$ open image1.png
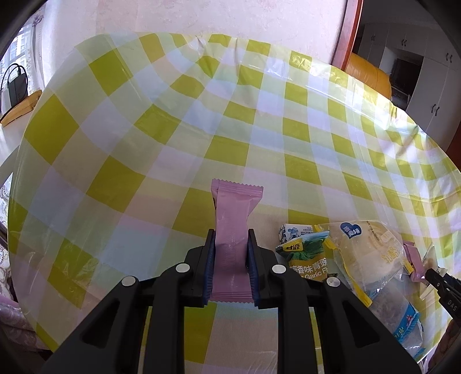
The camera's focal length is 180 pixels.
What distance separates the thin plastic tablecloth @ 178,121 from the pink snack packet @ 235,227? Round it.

0.20m

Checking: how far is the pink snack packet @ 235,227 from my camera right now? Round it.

0.11m

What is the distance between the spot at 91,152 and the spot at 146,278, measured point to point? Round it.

0.15m

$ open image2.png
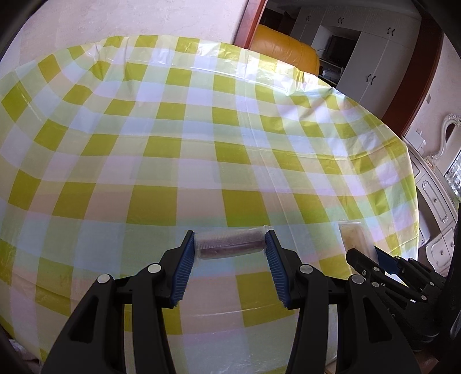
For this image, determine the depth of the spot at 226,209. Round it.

0.21m

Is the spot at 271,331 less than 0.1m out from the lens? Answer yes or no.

no

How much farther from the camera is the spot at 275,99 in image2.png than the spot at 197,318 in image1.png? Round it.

0.31m

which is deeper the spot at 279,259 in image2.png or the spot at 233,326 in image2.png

the spot at 233,326 in image2.png

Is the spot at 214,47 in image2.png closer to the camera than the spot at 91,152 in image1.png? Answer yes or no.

no

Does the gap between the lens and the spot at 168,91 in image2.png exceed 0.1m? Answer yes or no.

yes

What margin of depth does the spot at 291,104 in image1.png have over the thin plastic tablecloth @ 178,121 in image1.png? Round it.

0.09m

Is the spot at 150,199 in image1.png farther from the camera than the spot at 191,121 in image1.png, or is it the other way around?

the spot at 191,121 in image1.png

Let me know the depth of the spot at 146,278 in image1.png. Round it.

0.12m

